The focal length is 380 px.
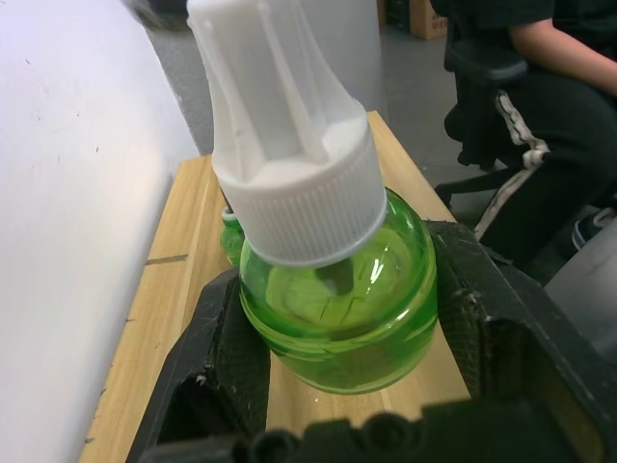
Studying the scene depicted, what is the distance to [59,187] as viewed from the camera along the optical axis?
0.284 meters

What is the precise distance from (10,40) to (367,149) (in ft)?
1.001

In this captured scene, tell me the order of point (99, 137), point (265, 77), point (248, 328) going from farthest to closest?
point (99, 137), point (248, 328), point (265, 77)

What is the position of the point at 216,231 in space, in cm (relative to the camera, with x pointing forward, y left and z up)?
(35.7, 8.8, -0.2)

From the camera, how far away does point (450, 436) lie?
2.05 inches

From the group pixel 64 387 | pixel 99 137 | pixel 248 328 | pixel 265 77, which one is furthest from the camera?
pixel 99 137

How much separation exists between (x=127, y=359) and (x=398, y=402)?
17.8cm

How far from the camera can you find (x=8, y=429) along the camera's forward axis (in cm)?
21.0

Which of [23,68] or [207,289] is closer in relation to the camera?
[207,289]

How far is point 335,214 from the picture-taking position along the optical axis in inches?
2.41

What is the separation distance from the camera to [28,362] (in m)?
0.230

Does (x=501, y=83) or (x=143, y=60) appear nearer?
(x=143, y=60)

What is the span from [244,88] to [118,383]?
9.62 inches

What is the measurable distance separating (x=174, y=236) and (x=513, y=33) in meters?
0.825

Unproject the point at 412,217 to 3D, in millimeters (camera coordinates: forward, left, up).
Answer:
(78, -21, 2)

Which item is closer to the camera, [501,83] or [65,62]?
[65,62]

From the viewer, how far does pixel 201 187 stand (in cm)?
43.0

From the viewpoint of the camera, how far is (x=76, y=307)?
283 mm

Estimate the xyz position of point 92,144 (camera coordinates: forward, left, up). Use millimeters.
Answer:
(337, 195, 76)

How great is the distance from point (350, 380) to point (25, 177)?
270 mm

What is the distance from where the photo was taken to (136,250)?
384mm

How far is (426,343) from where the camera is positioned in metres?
0.081

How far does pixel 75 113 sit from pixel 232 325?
328mm
